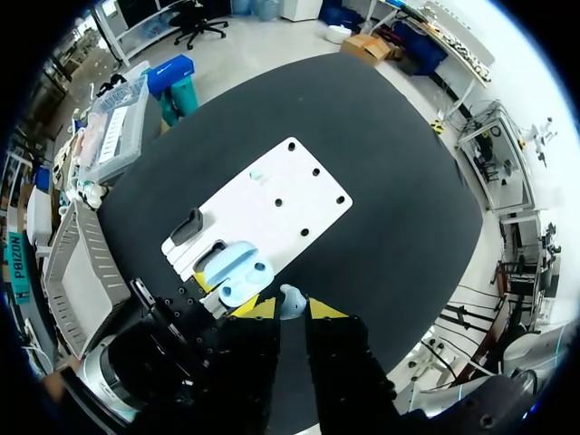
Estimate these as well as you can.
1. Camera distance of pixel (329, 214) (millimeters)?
303 millimeters
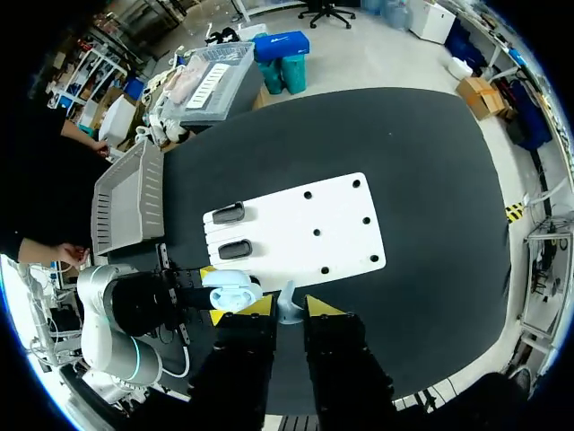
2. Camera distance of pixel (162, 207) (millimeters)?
369 millimeters
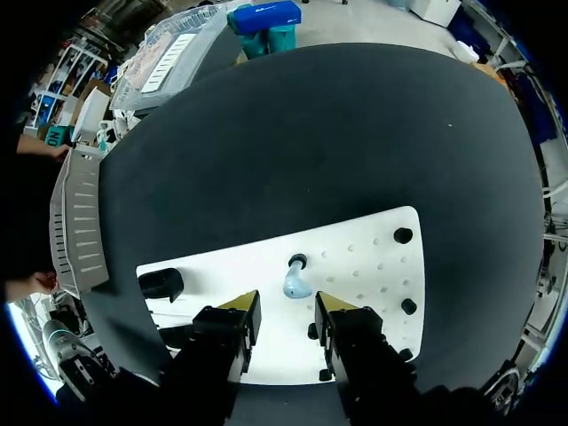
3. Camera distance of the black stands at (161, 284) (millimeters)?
131 millimeters
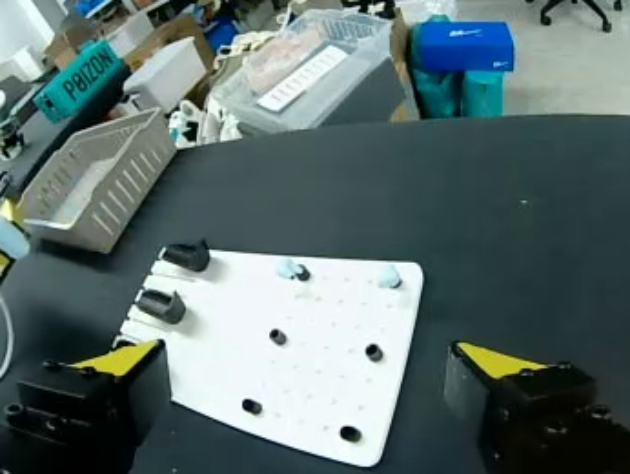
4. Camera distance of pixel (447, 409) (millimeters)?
227 millimeters
